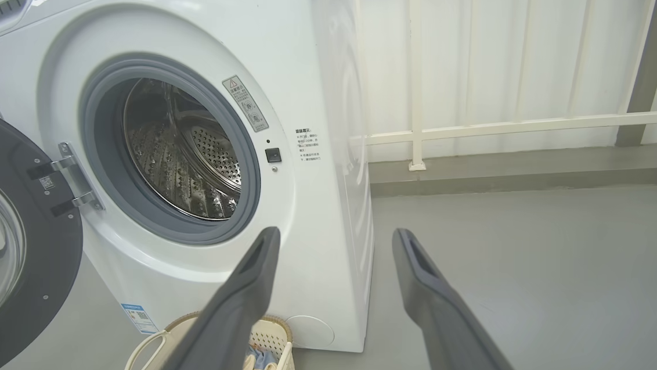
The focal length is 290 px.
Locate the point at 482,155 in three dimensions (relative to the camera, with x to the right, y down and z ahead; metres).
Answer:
(0.667, -0.125, 1.239)

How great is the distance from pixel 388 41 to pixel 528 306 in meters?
0.910

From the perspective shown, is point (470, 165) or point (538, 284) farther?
point (470, 165)

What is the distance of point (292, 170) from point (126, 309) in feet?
1.901

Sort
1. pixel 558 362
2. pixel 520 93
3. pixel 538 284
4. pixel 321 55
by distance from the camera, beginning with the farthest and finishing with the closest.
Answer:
pixel 520 93 > pixel 538 284 > pixel 558 362 > pixel 321 55

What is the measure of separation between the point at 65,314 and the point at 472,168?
1493 millimetres

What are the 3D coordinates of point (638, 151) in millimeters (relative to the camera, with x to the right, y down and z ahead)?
(1187, -128, 1044)

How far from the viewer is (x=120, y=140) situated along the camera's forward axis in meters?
0.522

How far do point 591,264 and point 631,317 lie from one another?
16.8 cm

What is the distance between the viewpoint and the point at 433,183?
43.53 inches

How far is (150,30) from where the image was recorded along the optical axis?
14.31 inches

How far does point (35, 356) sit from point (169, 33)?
36.14 inches

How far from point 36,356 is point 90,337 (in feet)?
0.450

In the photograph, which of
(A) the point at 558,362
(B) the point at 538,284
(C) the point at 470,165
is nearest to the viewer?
(A) the point at 558,362

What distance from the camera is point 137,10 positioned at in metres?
0.351

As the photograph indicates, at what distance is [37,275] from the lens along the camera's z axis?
44.3cm

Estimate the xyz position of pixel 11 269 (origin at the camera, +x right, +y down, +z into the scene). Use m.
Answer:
(-0.498, 0.132, 0.416)

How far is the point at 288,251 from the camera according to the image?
0.468 m

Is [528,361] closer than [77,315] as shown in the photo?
Yes

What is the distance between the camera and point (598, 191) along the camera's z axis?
0.997 m

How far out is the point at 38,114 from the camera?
44.7 centimetres

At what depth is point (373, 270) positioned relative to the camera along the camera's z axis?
0.799 metres
